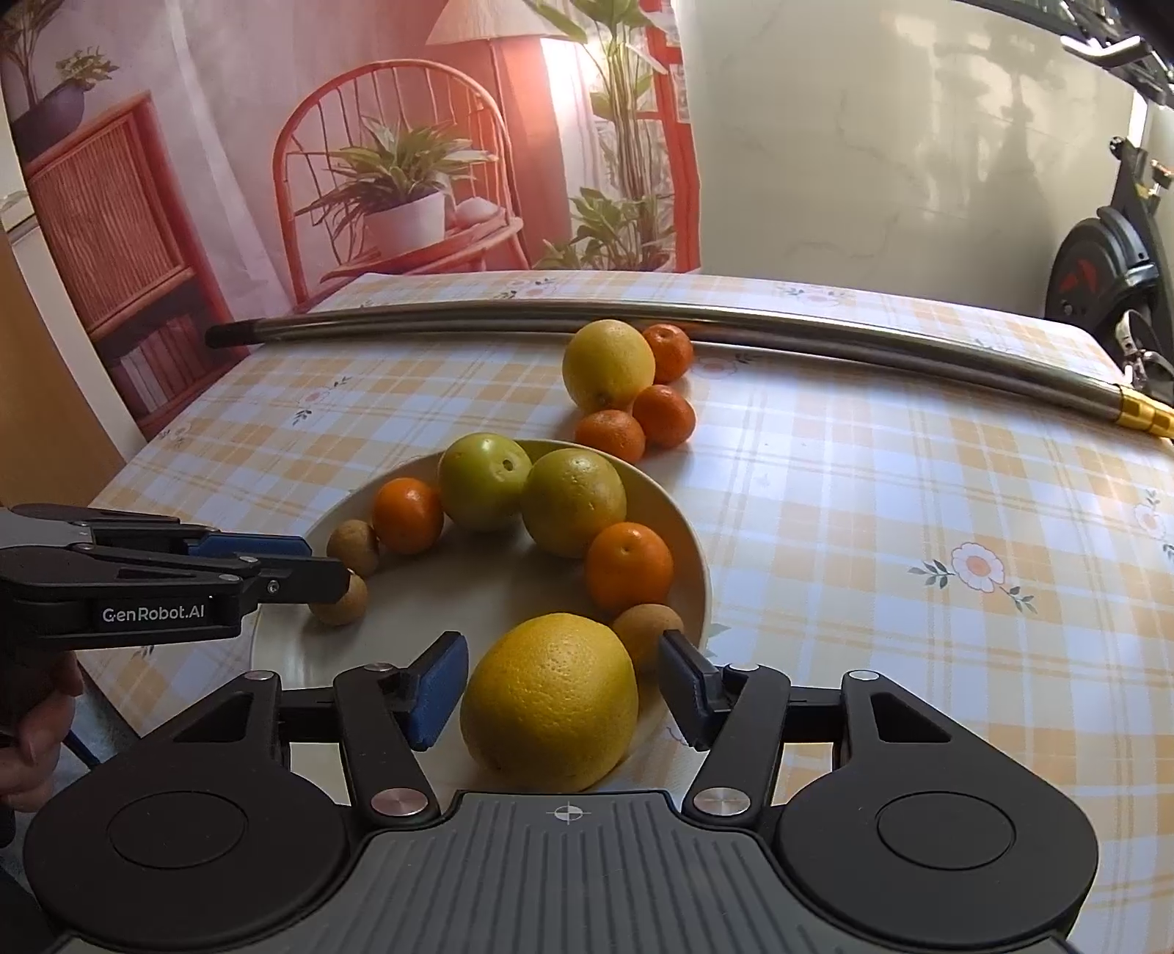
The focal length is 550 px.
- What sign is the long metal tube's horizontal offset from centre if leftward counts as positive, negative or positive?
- negative
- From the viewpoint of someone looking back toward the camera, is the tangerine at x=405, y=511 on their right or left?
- right
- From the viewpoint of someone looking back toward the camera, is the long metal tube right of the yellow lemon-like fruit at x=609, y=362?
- no
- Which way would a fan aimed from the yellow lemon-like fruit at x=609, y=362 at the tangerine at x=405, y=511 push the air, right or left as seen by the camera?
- left
